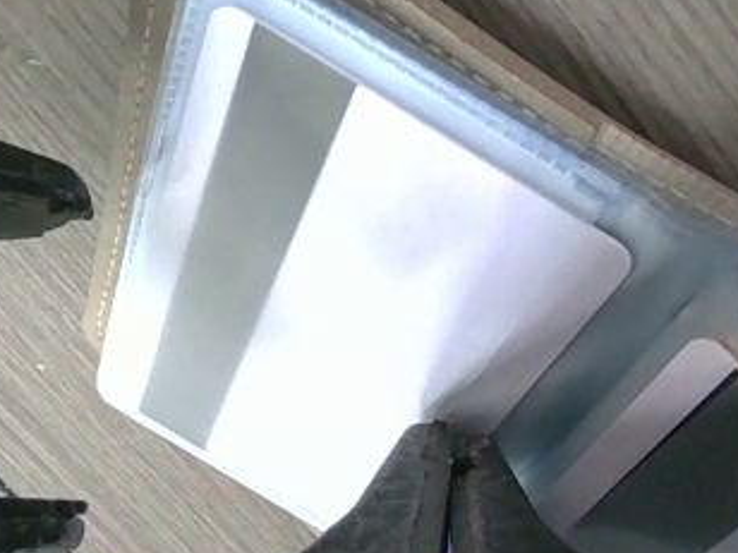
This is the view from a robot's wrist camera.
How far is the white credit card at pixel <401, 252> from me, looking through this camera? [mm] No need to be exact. ~127 mm
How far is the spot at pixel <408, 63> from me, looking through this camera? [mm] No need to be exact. ~111 mm
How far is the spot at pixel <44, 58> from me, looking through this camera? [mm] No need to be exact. ~162 mm
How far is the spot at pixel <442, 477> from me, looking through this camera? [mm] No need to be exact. ~124 mm
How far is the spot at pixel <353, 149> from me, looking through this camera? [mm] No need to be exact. ~120 mm
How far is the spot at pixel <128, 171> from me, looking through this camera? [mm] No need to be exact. ~153 mm
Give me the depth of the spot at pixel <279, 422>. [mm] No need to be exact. ~161 mm
